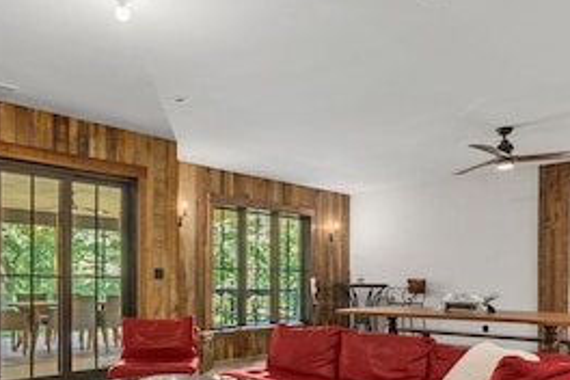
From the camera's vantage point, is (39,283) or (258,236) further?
(258,236)

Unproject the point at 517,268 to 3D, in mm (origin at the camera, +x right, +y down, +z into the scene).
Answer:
(3198, 1181, 7874)

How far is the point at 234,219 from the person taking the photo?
796cm

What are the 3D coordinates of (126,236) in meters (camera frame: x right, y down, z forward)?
(-1.71, 0.51, 5.53)

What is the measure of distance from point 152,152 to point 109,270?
4.43 feet

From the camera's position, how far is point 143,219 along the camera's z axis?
5534 mm

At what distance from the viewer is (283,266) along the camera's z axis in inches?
340

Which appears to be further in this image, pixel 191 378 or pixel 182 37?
pixel 182 37

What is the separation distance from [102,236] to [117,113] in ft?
4.08

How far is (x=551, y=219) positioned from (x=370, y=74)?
174 inches

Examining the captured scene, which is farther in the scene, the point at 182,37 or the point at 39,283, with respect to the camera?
the point at 39,283

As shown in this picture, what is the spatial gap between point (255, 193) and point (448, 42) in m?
4.62

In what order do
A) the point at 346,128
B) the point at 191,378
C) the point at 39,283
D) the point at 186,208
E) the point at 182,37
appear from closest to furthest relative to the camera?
the point at 191,378, the point at 182,37, the point at 39,283, the point at 346,128, the point at 186,208

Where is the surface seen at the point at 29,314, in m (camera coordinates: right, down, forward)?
(-2.39, 1.15, 4.63)

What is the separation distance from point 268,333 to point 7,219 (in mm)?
4433

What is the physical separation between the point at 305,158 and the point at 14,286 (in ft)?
13.0

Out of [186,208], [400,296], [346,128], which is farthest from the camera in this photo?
[400,296]

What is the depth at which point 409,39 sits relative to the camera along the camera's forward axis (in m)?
3.87

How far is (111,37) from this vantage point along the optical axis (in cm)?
358

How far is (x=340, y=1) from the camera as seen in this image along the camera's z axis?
10.9 feet

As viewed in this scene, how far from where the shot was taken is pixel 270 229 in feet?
27.8

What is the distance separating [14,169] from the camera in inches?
184

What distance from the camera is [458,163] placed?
24.9ft
